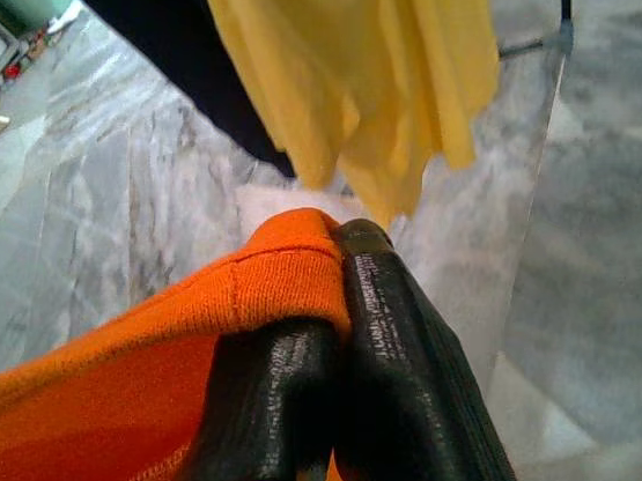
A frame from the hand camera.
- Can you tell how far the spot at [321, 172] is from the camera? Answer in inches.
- 18.9 in
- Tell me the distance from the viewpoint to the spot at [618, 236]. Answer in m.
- 0.794 m
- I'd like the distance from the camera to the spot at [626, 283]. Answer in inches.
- 29.8 in
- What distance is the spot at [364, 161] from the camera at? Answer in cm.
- 58.6 cm
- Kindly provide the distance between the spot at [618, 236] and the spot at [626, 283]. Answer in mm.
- 84 mm
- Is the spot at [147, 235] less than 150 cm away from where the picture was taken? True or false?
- True
